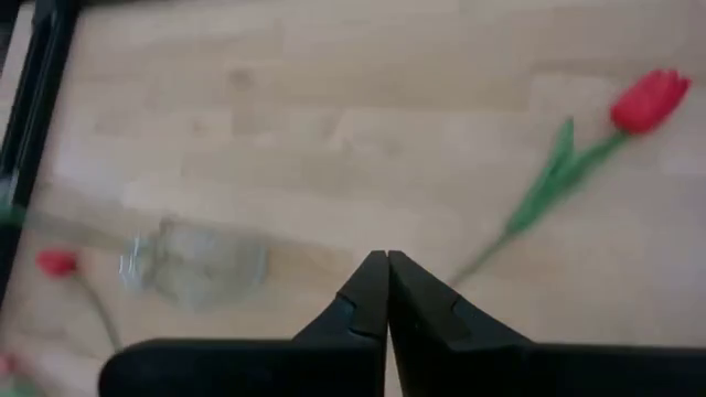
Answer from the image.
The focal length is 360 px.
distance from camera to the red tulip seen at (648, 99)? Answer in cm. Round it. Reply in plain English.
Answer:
Roughly 24 centimetres from the viewpoint.
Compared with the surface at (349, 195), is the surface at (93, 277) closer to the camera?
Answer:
No
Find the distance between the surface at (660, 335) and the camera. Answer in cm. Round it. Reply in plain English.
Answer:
About 24 centimetres from the camera.
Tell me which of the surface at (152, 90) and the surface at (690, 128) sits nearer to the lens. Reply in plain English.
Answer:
Closer: the surface at (690, 128)
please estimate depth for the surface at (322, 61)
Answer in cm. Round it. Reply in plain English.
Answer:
About 38 centimetres from the camera.
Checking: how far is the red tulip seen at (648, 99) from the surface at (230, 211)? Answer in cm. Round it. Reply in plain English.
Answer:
approx 38 centimetres
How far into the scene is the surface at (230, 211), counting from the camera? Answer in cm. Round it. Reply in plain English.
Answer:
I'd estimate 40 centimetres.
